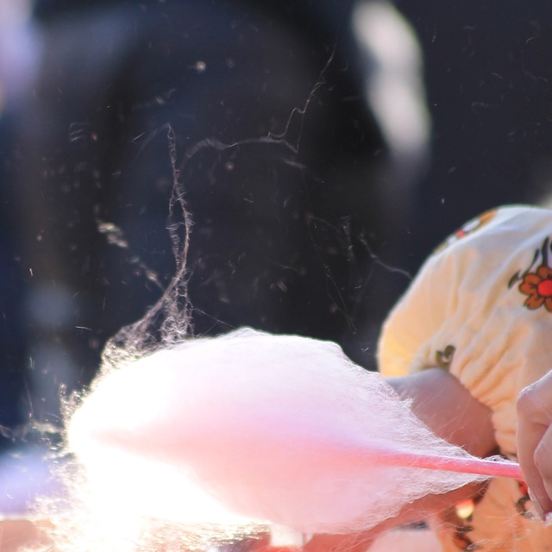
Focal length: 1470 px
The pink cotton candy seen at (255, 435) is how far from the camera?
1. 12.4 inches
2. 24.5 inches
2.
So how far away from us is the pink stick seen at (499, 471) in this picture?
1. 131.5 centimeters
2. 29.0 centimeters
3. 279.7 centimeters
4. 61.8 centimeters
4.
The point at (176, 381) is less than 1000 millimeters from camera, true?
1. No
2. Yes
2.
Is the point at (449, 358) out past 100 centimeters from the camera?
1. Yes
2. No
2.
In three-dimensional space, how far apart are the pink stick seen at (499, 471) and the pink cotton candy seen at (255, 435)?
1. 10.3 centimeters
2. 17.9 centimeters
1.
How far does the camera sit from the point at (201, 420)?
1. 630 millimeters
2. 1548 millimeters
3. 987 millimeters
1.
